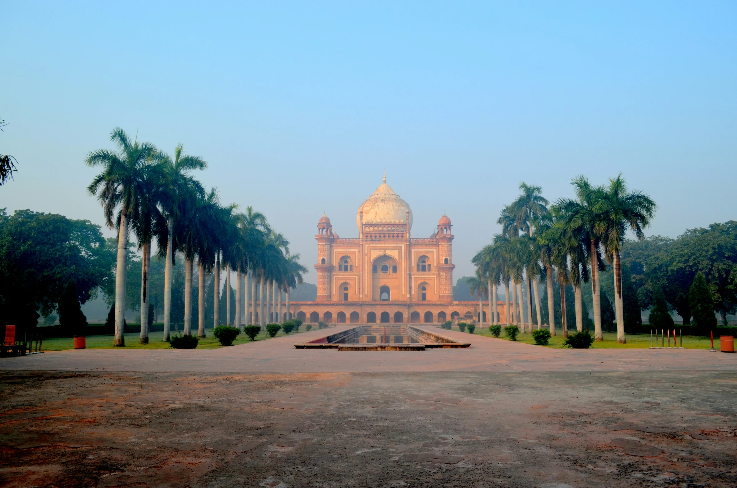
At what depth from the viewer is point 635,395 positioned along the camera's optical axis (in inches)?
345

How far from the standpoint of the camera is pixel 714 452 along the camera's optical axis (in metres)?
5.36

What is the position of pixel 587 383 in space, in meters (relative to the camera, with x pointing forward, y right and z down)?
(10.29, 4.14, 2.64)

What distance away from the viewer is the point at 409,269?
226 ft

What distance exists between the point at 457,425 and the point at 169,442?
3.33m

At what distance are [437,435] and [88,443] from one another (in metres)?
3.77

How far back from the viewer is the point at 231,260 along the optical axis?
3272 centimetres

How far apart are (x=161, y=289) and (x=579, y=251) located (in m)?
42.8

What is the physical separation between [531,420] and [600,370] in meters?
6.45

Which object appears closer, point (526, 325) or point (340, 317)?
point (526, 325)

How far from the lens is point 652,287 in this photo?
42.4 meters

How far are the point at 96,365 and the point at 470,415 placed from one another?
34.5 feet

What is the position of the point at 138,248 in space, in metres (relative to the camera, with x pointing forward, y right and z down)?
(26.36, -11.16, 0.22)

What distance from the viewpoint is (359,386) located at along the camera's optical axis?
9945mm

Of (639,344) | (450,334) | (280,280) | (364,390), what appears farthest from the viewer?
(280,280)

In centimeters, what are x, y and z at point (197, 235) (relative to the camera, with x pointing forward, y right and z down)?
(2720, -856, -45)

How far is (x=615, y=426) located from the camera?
21.4 feet

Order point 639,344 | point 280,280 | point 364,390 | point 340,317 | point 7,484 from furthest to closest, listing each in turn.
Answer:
point 340,317, point 280,280, point 639,344, point 364,390, point 7,484

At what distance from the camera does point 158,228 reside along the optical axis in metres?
25.2

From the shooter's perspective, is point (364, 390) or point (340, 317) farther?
point (340, 317)

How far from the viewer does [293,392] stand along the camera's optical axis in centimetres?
934

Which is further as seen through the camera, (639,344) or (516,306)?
(516,306)

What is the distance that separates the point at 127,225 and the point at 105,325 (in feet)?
53.0
